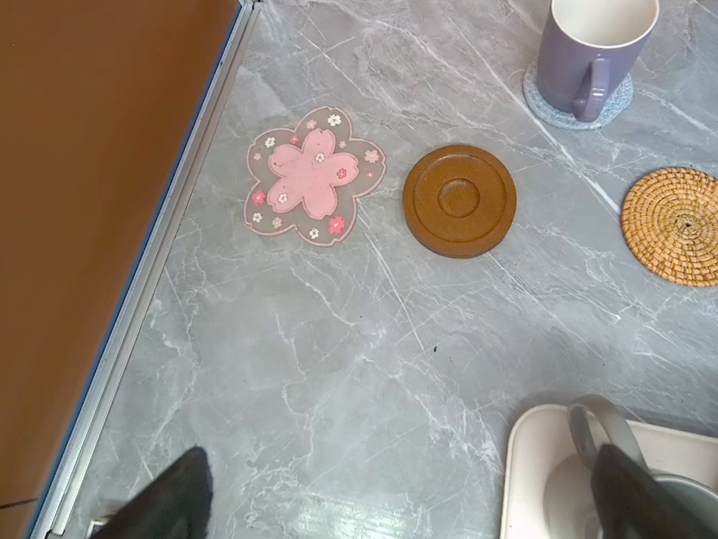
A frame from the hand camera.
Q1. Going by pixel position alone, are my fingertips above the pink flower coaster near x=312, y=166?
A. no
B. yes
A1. A.

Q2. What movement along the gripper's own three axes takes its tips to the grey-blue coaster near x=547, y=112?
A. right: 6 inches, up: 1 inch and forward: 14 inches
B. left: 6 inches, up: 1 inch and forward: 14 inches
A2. A.

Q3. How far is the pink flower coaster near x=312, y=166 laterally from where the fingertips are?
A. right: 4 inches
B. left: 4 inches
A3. B.

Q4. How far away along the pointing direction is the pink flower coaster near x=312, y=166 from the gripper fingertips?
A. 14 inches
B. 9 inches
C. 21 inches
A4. A.

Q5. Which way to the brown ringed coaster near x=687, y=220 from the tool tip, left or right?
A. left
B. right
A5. B.

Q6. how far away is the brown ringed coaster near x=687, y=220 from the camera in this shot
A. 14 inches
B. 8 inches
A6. A.

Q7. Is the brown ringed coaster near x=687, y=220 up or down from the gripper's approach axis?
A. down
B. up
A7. A.

